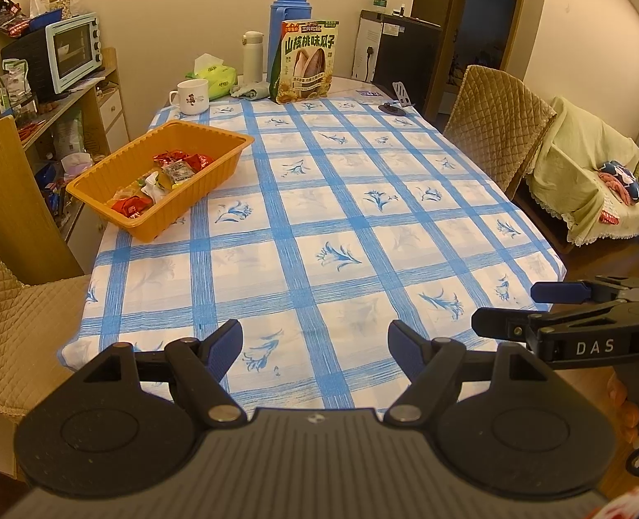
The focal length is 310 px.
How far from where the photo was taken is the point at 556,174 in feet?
5.128

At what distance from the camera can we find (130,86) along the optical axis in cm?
116.7

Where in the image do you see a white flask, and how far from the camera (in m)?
(252, 57), 0.842 m

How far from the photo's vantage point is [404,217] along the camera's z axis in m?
0.494

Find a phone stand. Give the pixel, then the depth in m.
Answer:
[401, 93], 0.797 m

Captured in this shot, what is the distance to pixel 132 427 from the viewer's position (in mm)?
49

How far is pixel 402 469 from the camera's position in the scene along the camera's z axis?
4.5 cm

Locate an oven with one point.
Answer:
[71,50]

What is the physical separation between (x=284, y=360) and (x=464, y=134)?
3.911ft

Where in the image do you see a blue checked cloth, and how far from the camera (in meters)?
[323,219], 0.467 meters

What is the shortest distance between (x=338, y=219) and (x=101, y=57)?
1.477 m

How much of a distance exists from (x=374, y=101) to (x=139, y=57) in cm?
117.1

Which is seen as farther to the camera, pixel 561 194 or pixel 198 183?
pixel 561 194

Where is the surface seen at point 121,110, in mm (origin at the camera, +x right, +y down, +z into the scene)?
(-1021, -764, 1214)

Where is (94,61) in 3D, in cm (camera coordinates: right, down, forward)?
(-103.5, -90.1, 90.5)

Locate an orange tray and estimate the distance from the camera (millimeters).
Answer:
(224, 135), 504 millimeters

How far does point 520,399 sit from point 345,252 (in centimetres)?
37.1

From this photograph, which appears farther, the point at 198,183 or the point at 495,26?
the point at 495,26

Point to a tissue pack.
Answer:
[213,77]

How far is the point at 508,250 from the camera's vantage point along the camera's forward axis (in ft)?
1.553

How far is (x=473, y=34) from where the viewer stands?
300.0 centimetres

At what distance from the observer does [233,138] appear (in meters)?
0.501

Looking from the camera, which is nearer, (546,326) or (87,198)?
(546,326)
